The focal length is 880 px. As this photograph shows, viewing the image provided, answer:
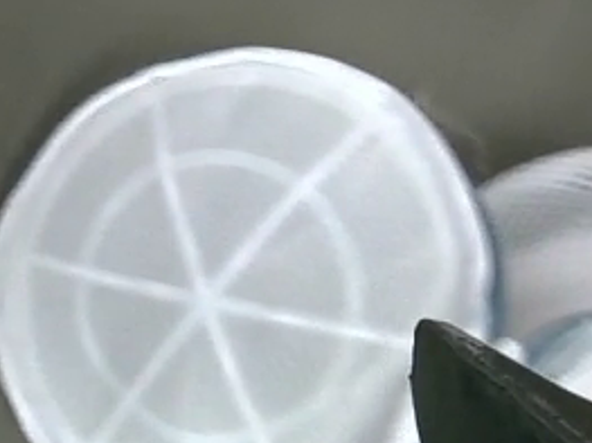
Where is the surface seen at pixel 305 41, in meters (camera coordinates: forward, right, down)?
(0.330, 0.002, -0.066)

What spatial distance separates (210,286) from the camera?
0.902 feet

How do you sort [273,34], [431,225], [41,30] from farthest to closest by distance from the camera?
[273,34], [41,30], [431,225]

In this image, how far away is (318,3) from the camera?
0.332 meters

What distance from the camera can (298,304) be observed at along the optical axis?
267mm

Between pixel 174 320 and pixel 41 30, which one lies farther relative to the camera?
pixel 41 30

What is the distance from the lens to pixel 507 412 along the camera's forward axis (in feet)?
0.369

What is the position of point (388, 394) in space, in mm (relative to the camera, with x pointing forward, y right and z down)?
(255, 25, 49)

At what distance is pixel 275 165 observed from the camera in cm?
27.0

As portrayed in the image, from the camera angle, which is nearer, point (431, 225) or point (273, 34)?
point (431, 225)

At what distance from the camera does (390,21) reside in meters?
0.341

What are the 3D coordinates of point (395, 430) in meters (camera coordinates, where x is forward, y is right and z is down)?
(0.253, 0.027, 0.059)

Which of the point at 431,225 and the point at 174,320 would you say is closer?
the point at 431,225

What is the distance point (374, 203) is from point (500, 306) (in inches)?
1.76

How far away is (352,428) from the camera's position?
259mm

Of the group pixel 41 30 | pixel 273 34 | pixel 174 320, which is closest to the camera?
pixel 174 320

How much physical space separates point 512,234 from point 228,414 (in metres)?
0.103

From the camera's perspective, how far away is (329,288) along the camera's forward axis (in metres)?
0.264

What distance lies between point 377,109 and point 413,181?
0.079ft

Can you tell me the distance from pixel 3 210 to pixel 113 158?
0.047m

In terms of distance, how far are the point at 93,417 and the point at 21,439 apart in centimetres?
3.1

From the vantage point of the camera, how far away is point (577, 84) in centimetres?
36.4

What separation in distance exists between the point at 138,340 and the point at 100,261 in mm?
29
